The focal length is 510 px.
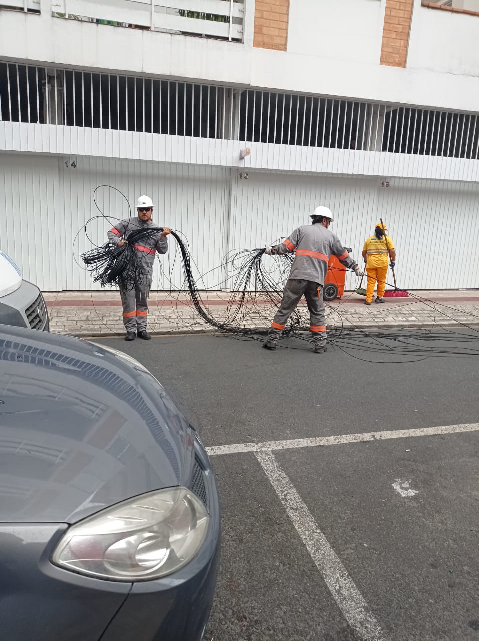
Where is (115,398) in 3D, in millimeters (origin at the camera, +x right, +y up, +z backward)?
(-530, -336, -2188)

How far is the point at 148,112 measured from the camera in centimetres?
1011

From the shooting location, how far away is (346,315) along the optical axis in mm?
9570

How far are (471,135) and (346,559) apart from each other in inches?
466

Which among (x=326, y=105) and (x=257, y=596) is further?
(x=326, y=105)

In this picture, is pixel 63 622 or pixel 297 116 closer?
pixel 63 622

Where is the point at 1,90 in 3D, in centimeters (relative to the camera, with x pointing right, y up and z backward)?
(-442, 426, -947)

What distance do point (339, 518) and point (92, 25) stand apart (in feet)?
31.1

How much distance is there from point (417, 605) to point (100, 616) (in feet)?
5.71

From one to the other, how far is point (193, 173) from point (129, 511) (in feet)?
31.6

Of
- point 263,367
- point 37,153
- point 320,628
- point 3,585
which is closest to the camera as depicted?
point 3,585

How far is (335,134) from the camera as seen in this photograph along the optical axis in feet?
36.7

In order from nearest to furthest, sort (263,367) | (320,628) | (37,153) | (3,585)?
1. (3,585)
2. (320,628)
3. (263,367)
4. (37,153)

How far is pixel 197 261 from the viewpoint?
11109 millimetres

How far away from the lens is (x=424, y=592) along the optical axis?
2.60m

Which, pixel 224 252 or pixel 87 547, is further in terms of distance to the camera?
pixel 224 252

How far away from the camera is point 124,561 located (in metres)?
1.56

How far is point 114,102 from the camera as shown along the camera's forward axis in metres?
9.88

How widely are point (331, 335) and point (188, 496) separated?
6529mm

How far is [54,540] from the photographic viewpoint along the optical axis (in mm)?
1471

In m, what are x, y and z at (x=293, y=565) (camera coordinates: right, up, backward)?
(0.29, -1.33, -2.77)

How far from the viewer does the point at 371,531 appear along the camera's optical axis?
3080 mm

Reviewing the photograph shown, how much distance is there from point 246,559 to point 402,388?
348 centimetres
